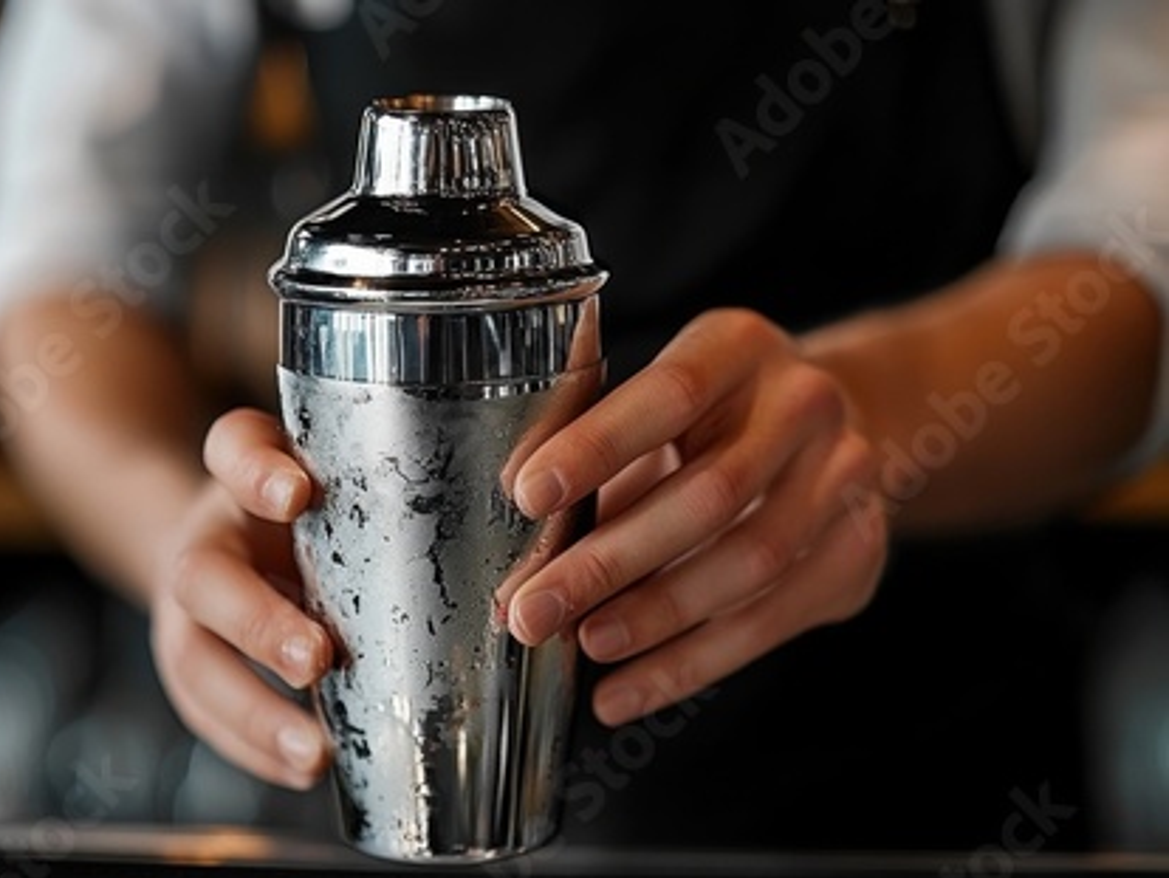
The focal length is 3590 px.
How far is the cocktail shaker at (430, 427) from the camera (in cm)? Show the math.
Opposite edges: (435, 95), (435, 865)
Actual size ≈ 20.8 cm
Size in pixels = 865 - 95 = 770 px
Depth = focal length * actual size / size in pixels = 3590 * 20.8 / 770 = 97.0 cm
